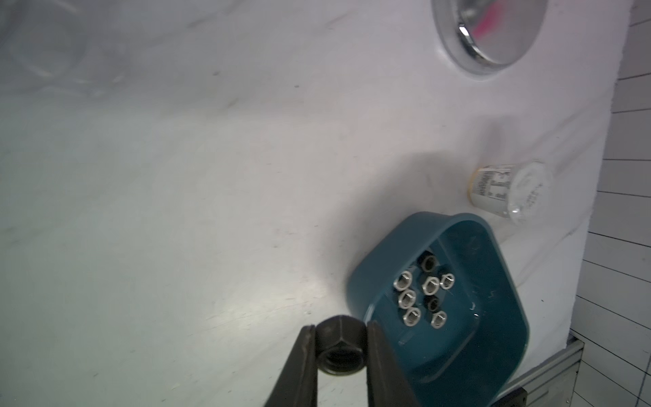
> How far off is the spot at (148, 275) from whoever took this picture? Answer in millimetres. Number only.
179
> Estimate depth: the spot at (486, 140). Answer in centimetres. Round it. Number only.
28
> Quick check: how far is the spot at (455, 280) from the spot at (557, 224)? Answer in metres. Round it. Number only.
0.23
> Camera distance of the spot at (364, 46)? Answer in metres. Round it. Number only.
0.20
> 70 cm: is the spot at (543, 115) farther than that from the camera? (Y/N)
N
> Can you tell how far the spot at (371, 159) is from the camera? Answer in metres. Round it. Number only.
0.23
